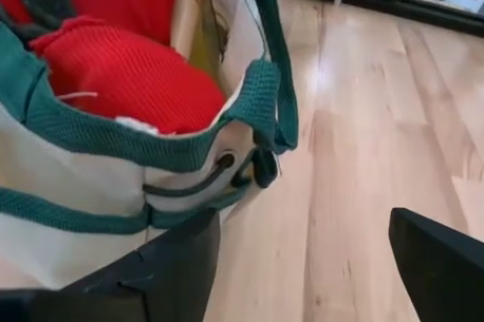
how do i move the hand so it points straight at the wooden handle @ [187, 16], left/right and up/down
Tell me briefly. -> Roughly 2 in to the left and 3 in up.
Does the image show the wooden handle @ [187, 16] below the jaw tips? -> No.
